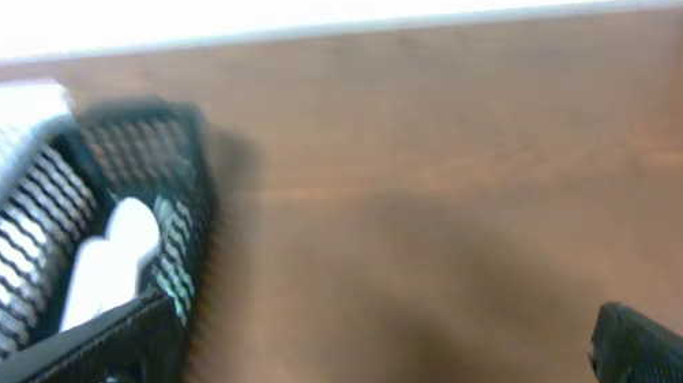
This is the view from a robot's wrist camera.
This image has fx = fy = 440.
What advance is still needed to bring the fingertips level with the black basket at pixel (130, 156)? Measure in inches. Number only.
Answer:
10.9
How far laterally do the gripper fingers have to travel to be aligned with the black basket at pixel (130, 156)? Measure in inches.
Answer:
left by 8.6
